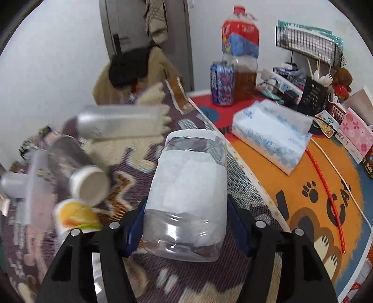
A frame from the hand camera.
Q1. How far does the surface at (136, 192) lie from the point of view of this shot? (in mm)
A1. 198 millimetres

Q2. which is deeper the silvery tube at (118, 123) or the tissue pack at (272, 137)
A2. the silvery tube

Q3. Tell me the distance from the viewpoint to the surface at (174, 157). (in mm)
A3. 110 millimetres

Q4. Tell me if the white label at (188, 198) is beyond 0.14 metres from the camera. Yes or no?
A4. no

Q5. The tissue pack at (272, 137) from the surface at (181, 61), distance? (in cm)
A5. 162.2 centimetres

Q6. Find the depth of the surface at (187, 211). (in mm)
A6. 84 millimetres

